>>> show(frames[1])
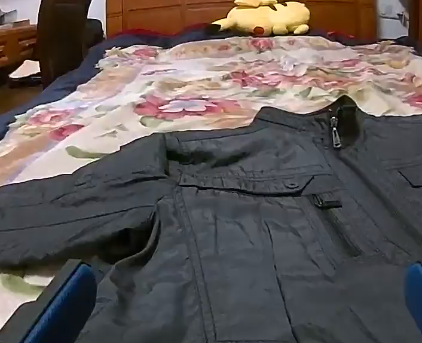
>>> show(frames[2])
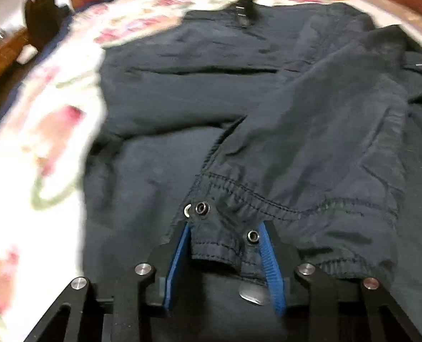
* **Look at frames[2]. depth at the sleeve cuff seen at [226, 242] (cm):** 11.0
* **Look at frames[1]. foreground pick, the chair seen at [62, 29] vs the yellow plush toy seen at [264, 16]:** chair
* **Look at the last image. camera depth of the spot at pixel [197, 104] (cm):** 19.4
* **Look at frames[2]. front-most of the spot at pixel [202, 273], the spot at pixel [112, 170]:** spot at pixel [202, 273]
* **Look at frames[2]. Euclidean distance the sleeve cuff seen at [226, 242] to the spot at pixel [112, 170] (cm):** 11.9
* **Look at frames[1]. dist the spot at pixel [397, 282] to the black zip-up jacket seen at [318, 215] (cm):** 11.0
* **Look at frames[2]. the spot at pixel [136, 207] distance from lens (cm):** 14.9
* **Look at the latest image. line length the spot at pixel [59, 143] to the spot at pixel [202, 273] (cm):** 23.7
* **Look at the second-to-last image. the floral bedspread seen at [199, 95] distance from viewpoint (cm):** 81.0
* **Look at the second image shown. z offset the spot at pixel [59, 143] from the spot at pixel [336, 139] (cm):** 9.0
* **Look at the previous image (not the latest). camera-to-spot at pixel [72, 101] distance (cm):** 89.4
